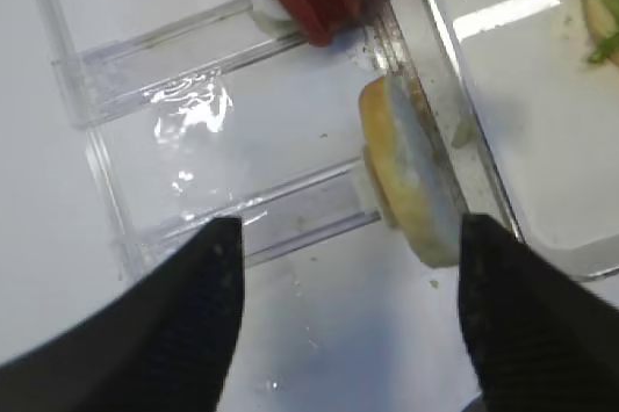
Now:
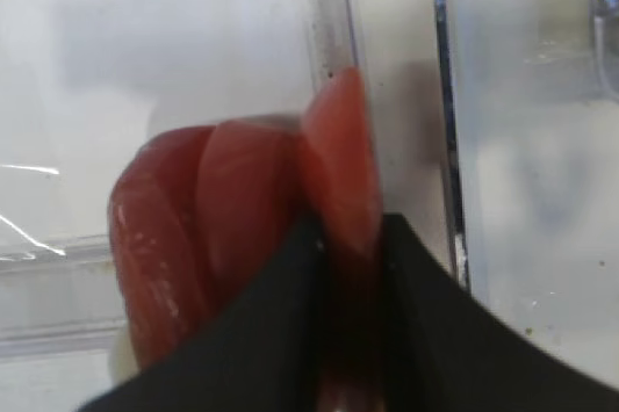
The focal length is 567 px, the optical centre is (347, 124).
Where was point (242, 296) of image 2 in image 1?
on the gripper
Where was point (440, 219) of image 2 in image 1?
out of view
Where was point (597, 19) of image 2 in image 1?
out of view
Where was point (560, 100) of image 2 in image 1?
out of view
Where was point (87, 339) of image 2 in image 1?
[215, 70]
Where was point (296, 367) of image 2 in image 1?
on the gripper
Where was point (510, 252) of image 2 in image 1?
out of view
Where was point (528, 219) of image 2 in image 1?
out of view
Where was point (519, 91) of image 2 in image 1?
out of view
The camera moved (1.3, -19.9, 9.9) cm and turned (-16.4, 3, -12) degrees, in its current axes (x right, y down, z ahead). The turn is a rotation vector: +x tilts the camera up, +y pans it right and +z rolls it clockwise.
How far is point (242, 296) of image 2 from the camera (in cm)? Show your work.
In image 1: it moves with the camera, so can't triangulate
Estimated depth ~ 8.4 cm
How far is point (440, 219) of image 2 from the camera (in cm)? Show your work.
In image 1: out of view, so can't triangulate
Estimated depth ~ 16.9 cm
